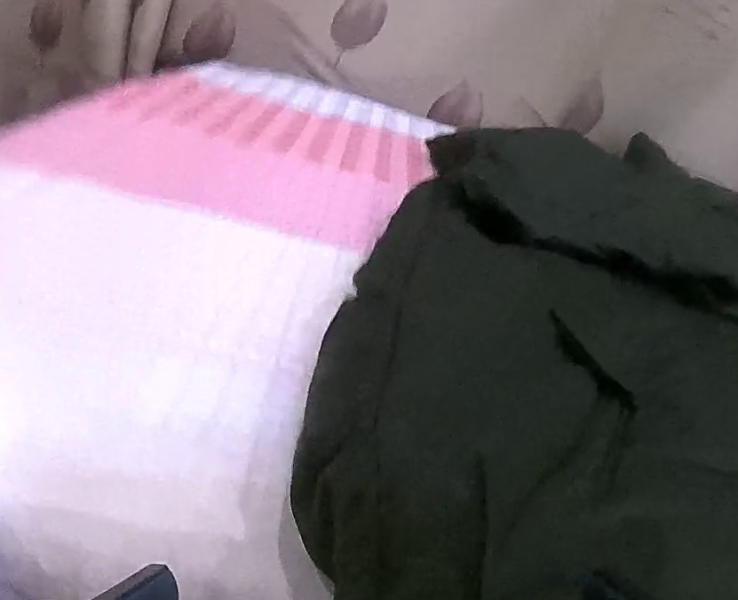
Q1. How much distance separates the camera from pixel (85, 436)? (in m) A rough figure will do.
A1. 0.18 m.

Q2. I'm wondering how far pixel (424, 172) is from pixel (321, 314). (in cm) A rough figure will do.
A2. 28 cm.

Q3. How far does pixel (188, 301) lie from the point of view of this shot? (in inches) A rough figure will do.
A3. 10 in.

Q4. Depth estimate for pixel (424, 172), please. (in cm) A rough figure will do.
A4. 52 cm.

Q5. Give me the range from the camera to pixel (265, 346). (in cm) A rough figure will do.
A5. 24 cm.

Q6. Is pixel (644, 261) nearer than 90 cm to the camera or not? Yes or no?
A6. Yes.

